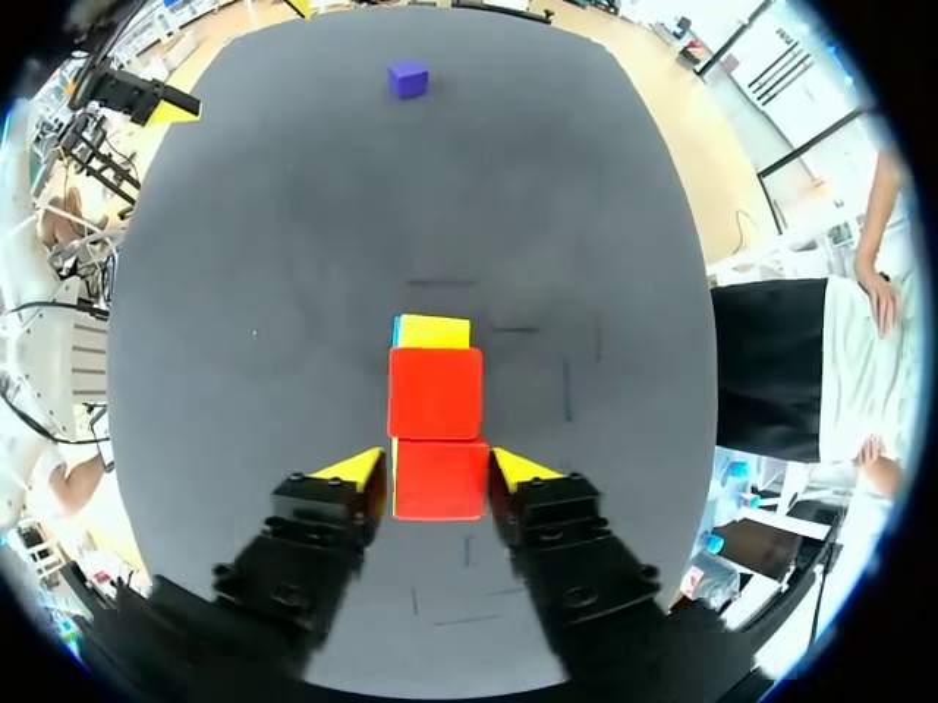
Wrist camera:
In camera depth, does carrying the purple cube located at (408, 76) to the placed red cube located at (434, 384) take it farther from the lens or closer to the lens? closer
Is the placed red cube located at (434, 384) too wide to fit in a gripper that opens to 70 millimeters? no
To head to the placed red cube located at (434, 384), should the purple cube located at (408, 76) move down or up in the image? down
